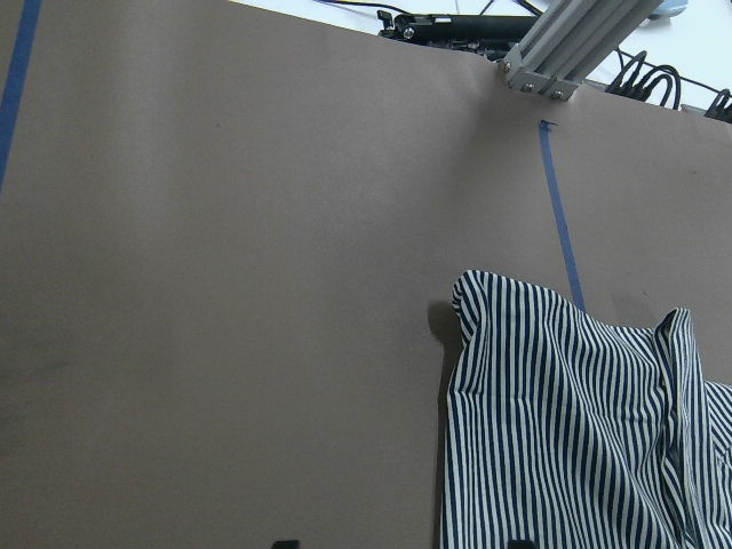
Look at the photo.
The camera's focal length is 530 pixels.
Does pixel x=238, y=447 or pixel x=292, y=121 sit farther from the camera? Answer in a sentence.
The farther one is pixel x=292, y=121.
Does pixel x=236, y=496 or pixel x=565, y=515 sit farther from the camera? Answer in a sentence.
The farther one is pixel x=565, y=515.
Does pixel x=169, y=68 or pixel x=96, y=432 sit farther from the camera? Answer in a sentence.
The farther one is pixel x=169, y=68.
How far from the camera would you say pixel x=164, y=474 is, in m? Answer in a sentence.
The depth is 0.274 m.
